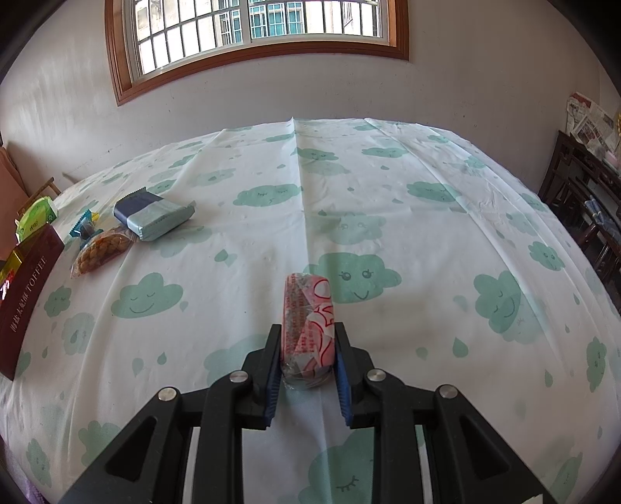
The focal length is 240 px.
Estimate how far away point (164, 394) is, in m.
0.061
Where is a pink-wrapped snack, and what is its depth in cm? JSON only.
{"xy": [309, 322], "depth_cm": 10.2}
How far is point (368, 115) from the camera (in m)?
0.986
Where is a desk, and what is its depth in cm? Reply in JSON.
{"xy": [427, 240], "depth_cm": 17.8}
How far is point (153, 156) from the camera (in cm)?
41.9
